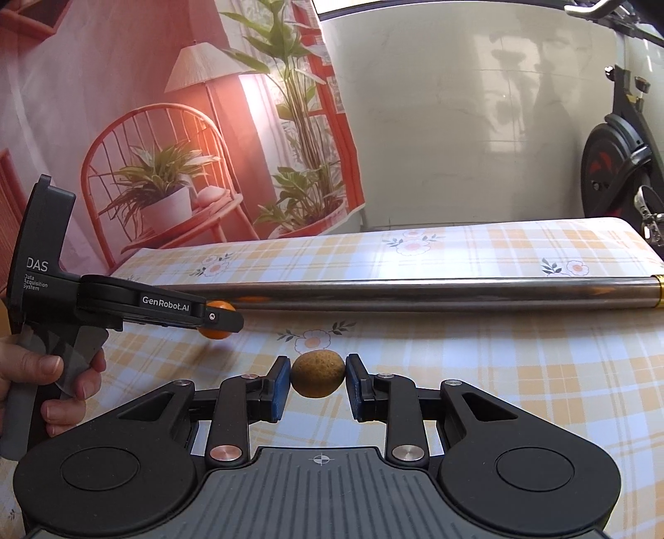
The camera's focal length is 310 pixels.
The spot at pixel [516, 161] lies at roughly 1007 mm from the camera.
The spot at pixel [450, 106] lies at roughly 971 mm from the camera.
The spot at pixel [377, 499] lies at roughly 43 mm from the camera.
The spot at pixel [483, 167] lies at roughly 1082 mm from the camera.
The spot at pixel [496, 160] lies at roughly 1041 mm from the camera.
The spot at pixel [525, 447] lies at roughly 49 mm from the camera.
